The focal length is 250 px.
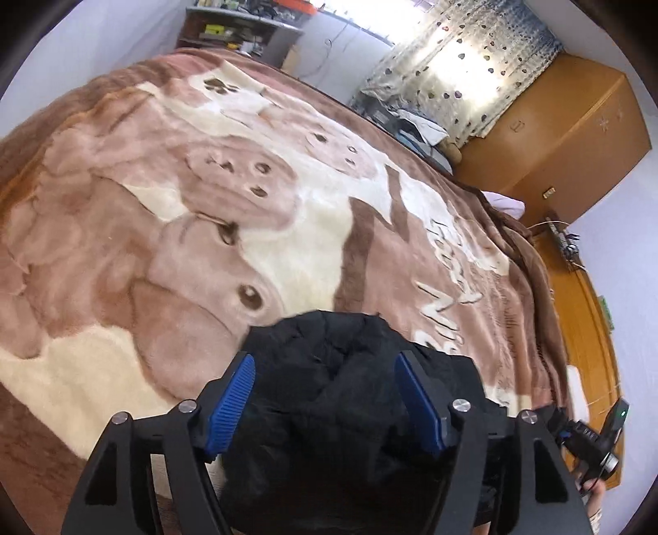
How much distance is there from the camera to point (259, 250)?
0.37 m

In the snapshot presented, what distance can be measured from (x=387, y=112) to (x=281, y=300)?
156.7 cm

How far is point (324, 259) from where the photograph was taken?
0.43 meters

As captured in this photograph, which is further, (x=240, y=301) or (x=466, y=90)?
(x=466, y=90)

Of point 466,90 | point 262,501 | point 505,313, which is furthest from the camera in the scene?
point 466,90

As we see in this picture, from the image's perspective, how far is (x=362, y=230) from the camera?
50.3 centimetres

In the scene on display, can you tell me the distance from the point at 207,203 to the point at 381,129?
940mm

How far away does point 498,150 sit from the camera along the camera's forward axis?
3.756 ft

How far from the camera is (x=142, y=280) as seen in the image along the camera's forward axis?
0.838ft

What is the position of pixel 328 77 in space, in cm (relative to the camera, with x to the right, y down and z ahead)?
(1.8, -150.8, 136.0)

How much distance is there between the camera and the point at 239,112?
510 mm

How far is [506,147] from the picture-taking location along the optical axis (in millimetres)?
1080

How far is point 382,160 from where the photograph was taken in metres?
0.79

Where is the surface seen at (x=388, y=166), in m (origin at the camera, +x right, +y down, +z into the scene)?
(0.216, -0.416, 0.787)

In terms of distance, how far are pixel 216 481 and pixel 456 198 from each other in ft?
4.06

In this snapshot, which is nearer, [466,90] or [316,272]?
[316,272]

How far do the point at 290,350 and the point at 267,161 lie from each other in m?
0.39

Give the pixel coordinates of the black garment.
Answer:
[350,370]

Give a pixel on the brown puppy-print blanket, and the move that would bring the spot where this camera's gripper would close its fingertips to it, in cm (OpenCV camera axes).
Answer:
[205, 205], offset (-18.5, -16.0, 21.2)
